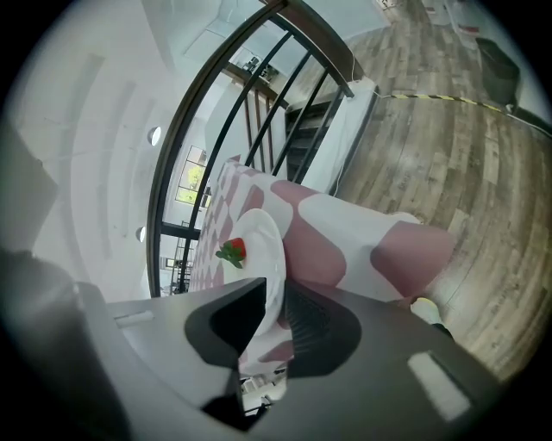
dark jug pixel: no dark jug visible
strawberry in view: 1
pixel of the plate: (258, 242)
